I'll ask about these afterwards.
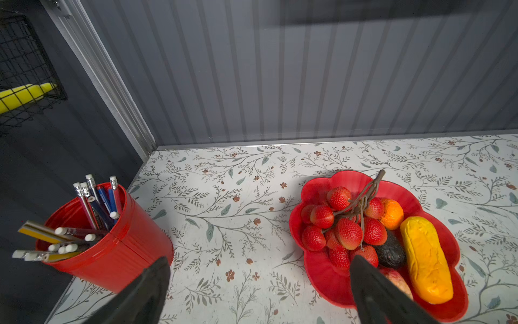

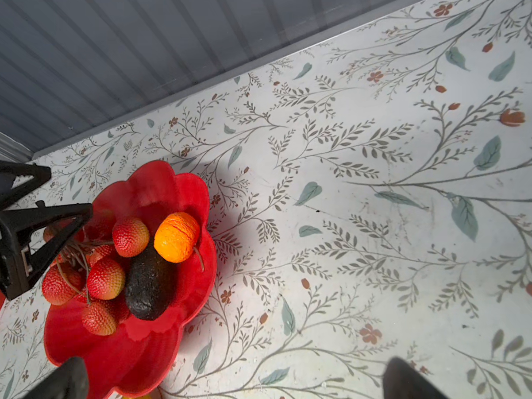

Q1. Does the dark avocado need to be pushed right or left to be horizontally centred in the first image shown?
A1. Left

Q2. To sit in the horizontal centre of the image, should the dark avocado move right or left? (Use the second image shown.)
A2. Right

